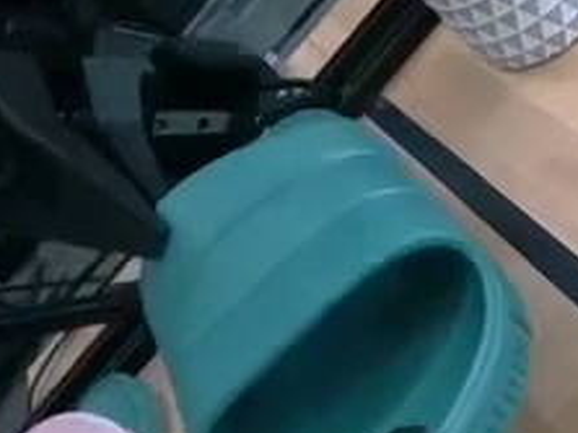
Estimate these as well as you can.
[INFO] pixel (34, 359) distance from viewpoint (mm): 985
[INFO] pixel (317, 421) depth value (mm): 229
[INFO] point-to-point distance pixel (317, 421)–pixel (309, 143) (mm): 77
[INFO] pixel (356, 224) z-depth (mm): 217
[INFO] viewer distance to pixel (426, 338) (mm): 225
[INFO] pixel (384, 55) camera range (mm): 764
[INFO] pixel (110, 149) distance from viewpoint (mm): 279
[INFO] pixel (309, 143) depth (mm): 245
